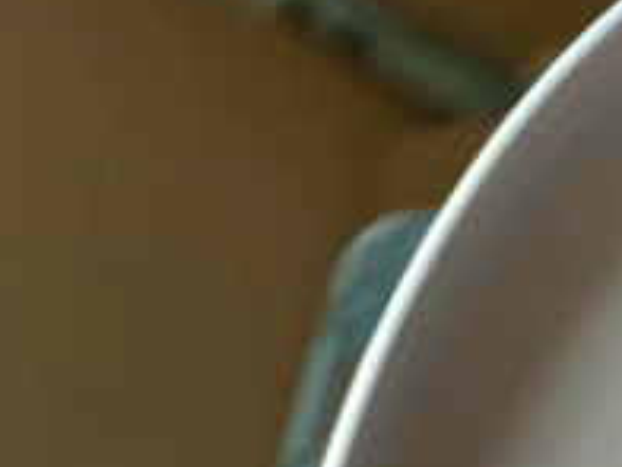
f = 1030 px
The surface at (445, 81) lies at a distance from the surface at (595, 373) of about 67.1 centimetres.
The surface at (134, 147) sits 68.3 centimetres from the camera.
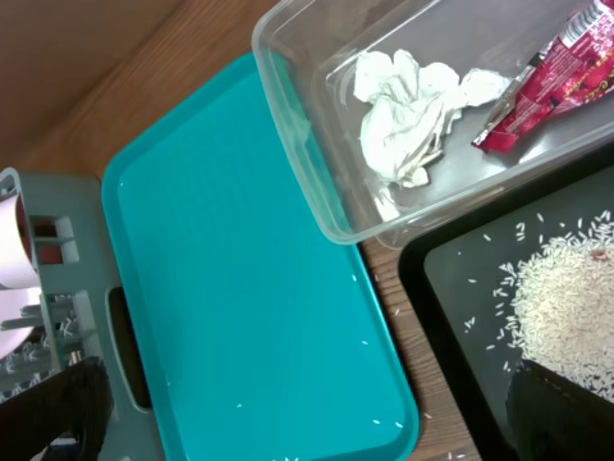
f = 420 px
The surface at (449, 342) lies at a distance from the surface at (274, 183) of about 21.9 centimetres.
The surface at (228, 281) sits 44.5 centimetres from the camera.
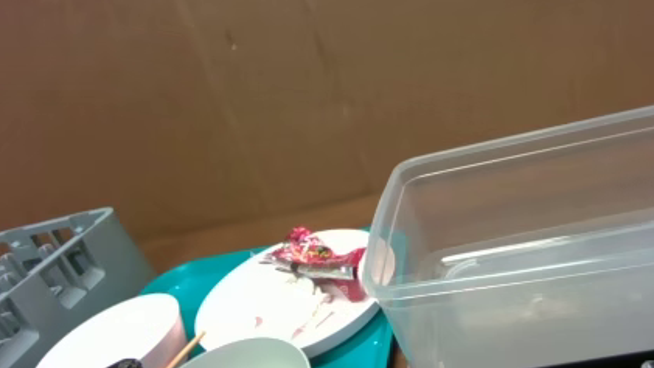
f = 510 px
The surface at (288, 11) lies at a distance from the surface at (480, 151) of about 29.3 centimetres.
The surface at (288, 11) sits 57.4 centimetres from the camera.
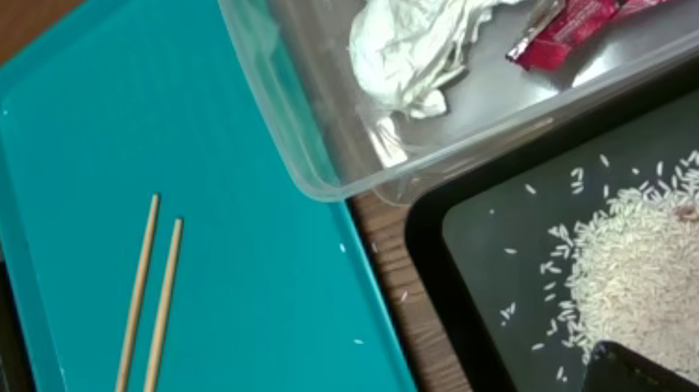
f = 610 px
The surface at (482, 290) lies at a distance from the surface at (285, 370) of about 13.9 centimetres.
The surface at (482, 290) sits 35.0 centimetres from the camera.
